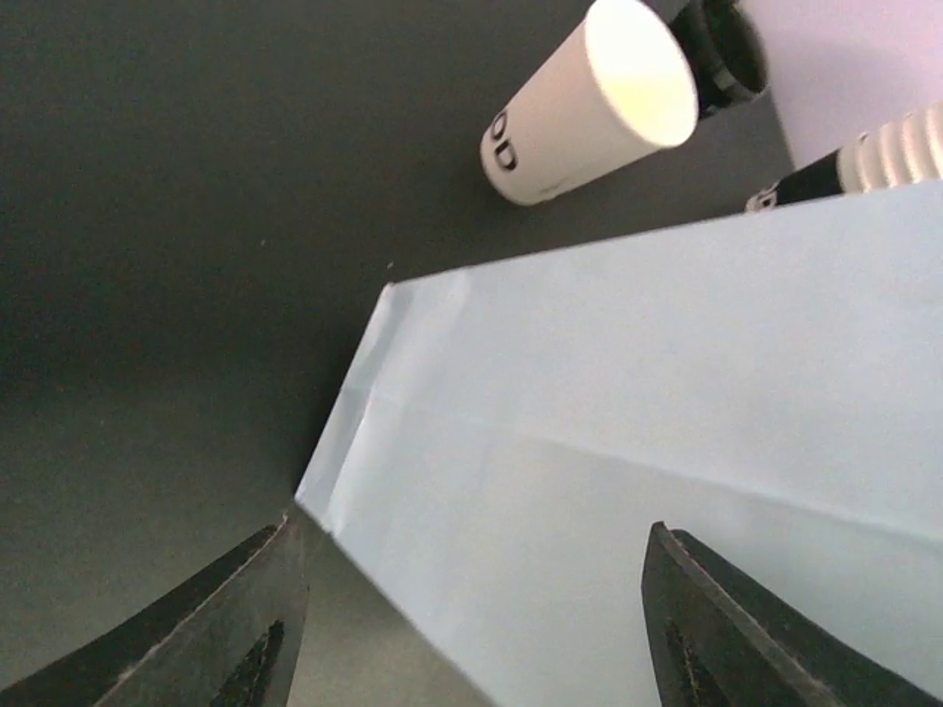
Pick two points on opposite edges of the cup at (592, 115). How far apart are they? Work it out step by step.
True size ~ 7.4 cm
Edges: (539, 69), (639, 156)
Apparent size = sqrt((639 - 539)**2 + (156 - 69)**2) = 133 px
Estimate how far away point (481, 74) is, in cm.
39.2
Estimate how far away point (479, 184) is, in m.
0.372
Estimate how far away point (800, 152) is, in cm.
68.0
